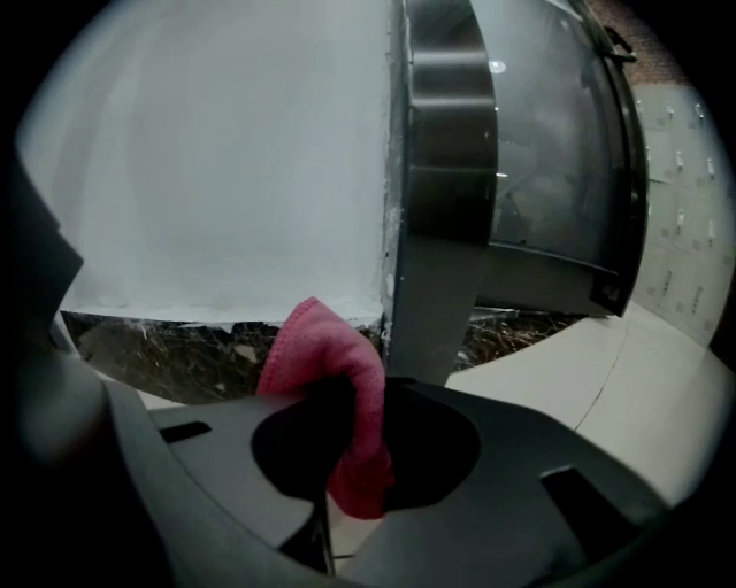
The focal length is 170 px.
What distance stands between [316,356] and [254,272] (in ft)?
0.279

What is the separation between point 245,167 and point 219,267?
81 millimetres

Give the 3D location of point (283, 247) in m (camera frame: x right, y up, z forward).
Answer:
(-0.065, 0.031, 0.124)

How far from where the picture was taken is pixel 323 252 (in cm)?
13.1

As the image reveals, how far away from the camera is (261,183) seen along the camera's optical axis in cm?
10.5

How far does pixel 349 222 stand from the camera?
0.128m

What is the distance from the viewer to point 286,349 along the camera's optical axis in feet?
0.302

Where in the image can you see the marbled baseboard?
(173, 346)

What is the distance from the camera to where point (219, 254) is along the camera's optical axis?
113mm

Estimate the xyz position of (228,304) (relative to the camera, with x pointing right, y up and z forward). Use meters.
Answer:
(-0.115, -0.014, 0.120)

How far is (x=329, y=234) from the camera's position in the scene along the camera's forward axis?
129 mm

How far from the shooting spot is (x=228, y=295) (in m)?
0.119

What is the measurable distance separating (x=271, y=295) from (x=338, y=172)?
0.108 meters

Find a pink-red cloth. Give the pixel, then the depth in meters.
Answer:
[343,349], 0.094 meters

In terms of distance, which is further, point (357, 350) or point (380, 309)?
point (380, 309)

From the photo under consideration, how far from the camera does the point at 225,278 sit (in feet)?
0.387

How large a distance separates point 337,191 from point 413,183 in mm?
56
